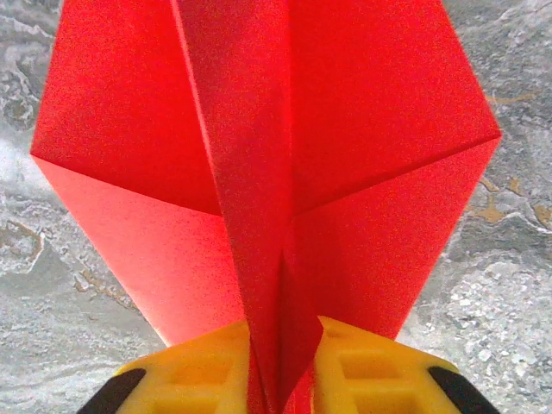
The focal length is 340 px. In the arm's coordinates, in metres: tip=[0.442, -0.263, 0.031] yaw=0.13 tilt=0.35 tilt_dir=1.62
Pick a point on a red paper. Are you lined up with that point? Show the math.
Red paper: at (271, 163)
Where the gripper would land: (285, 334)
Error right in the image: about -0.003 m
Error up in the image: about 0.046 m
Image right, in the arm's axes = (cos(yaw), sin(yaw)) = (cos(0.13), sin(0.13)) = (0.992, 0.130)
Image up, in the arm's axes = (-sin(yaw), cos(yaw)) = (-0.130, 0.992)
Move = error right * image right + error up * image up = -0.003 * (0.992, 0.130) + 0.046 * (-0.130, 0.992) = (-0.009, 0.045) m
Target = tip + move = (0.442, -0.263) + (-0.009, 0.045) = (0.433, -0.218) m
Distance to move = sqrt((-0.009)^2 + 0.045^2) = 0.046 m
Lined up (within 0.02 m)? 0.046 >= 0.02, so no
